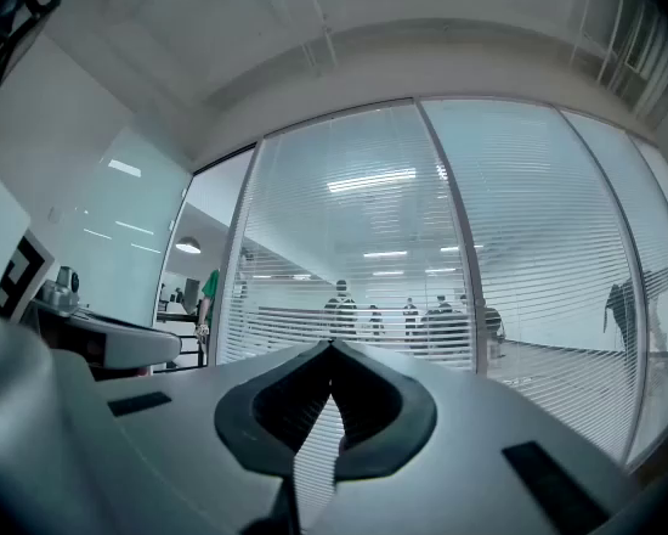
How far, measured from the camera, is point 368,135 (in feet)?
2.560

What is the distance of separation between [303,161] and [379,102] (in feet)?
1.961

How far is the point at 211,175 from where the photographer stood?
1257mm

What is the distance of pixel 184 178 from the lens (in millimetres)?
1271

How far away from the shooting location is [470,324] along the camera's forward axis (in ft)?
1.614

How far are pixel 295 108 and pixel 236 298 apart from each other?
4.027ft

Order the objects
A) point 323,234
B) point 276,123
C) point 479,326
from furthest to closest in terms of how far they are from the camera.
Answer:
point 276,123 > point 323,234 > point 479,326

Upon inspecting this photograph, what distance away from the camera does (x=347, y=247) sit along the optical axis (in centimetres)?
68.5

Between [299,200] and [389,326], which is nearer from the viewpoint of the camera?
[389,326]

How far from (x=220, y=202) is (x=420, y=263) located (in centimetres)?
135.6

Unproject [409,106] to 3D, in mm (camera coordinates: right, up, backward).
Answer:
(432, 875, -749)

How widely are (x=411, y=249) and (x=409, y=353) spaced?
340mm

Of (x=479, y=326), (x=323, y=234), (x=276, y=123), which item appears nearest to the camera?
(x=479, y=326)

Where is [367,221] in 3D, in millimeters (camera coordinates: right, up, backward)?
(129, 174, -682)

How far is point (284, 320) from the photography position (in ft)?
2.280

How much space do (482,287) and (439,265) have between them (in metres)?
0.159

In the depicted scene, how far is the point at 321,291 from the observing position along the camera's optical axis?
26.71 inches

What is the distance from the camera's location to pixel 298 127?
96.6 cm

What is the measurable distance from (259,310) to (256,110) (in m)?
1.380

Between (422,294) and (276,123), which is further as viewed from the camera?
(276,123)

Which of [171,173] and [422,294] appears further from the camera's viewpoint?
[171,173]

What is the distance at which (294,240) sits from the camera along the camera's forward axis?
765 millimetres

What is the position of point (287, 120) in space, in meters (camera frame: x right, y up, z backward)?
(-0.315, 0.988, -0.992)
